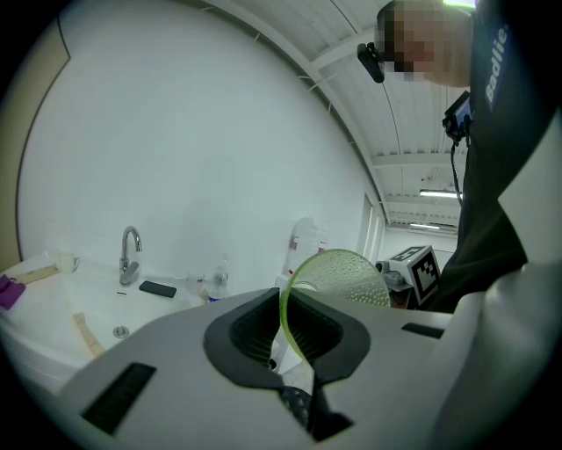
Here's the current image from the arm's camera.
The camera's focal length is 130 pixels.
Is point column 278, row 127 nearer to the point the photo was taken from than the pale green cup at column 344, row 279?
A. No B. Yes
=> A.
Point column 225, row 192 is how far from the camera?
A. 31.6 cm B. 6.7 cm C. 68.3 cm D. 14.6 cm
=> C.
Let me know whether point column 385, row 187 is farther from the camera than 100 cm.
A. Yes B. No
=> A.
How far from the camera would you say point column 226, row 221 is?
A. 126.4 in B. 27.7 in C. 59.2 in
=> B.
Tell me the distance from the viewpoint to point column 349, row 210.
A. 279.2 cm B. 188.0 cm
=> B.
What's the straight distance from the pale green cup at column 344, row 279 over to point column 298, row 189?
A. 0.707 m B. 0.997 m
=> B.
